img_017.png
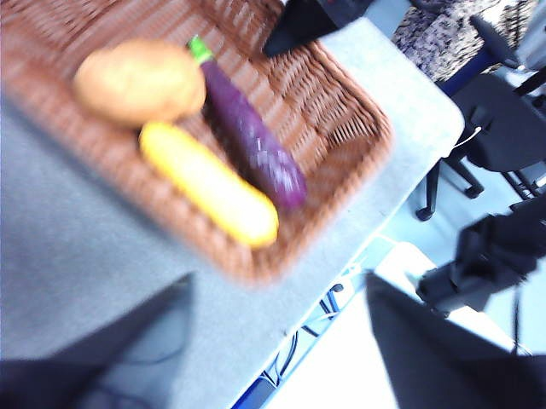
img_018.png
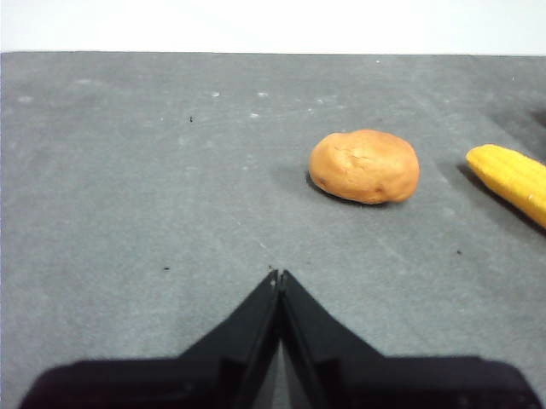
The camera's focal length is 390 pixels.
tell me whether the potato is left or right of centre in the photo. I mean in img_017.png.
left
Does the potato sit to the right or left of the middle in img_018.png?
right
